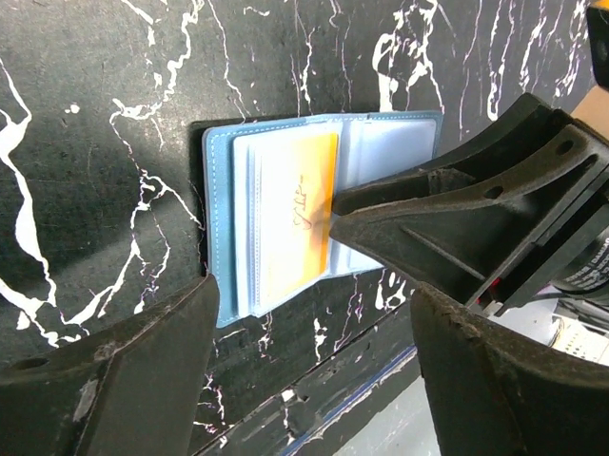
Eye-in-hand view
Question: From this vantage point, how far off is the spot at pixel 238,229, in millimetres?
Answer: Roughly 196 mm from the viewpoint.

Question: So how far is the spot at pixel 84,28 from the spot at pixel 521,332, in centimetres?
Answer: About 72.5 cm.

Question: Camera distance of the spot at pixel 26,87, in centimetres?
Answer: Looks like 13.4 cm.

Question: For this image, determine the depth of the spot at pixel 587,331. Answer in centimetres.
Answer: It's 86.4 cm away.

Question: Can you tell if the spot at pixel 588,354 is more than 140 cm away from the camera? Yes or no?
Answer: no

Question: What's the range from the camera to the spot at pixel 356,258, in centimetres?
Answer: I'd say 26.2 cm.

